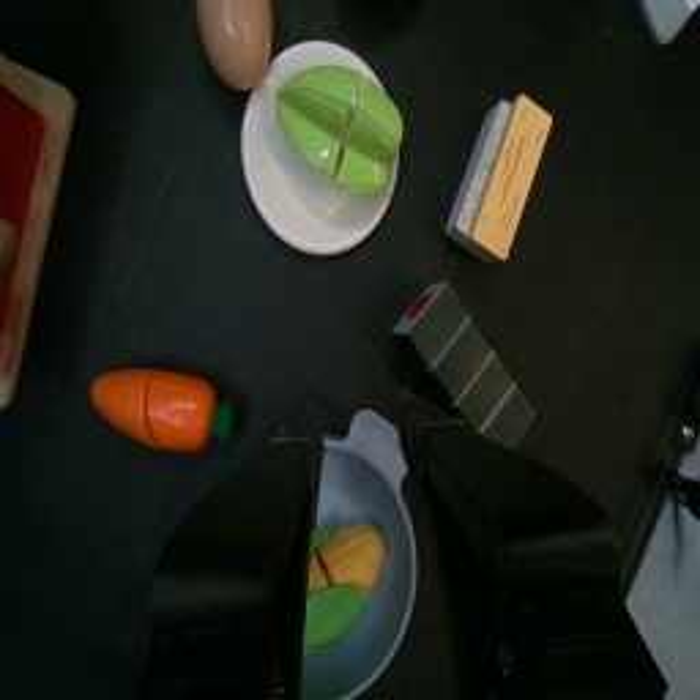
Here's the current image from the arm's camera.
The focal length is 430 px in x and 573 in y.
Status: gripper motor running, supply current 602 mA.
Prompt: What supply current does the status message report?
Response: 602 mA

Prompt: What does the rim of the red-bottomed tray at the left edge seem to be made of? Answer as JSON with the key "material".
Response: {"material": "wood"}

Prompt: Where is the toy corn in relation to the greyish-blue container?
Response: The toy corn is in the greyish-blue container.

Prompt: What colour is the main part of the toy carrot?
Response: Orange

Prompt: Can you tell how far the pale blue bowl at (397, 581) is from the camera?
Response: 278 millimetres

